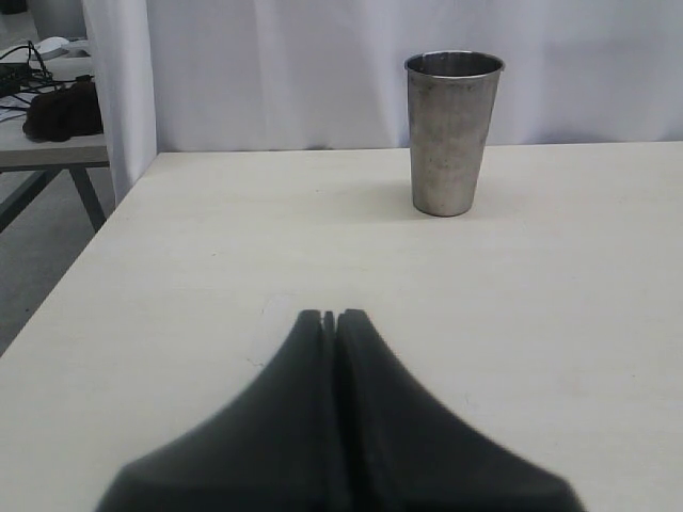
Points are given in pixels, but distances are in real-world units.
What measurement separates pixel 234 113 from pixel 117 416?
0.415 metres

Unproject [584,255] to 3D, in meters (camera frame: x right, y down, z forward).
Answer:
(0.213, 0.020, 0.461)

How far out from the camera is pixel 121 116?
60.4 centimetres

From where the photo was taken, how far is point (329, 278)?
446mm

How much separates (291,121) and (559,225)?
338 millimetres

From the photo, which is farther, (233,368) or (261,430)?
(233,368)

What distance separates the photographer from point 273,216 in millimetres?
540

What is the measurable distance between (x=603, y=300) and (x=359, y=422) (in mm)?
395

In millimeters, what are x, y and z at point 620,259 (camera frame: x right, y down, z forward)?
(241, 24, 454)

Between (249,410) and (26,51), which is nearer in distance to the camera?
(249,410)

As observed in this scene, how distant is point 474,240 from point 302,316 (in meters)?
0.187

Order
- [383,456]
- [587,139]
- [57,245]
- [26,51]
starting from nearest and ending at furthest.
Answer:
[383,456] → [587,139] → [26,51] → [57,245]

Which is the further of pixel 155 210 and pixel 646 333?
pixel 155 210

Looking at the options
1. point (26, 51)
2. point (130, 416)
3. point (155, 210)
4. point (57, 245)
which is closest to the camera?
point (130, 416)

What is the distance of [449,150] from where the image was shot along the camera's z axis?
48.1 cm

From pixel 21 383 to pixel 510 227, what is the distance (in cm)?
42.0

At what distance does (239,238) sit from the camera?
50.6 cm

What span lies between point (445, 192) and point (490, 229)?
5.5 cm

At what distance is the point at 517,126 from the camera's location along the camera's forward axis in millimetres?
666

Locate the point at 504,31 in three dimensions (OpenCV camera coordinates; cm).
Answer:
(19.0, -23.1, 60.9)

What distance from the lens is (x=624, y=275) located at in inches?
17.12

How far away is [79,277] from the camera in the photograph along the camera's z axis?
46.2cm

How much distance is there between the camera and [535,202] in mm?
544
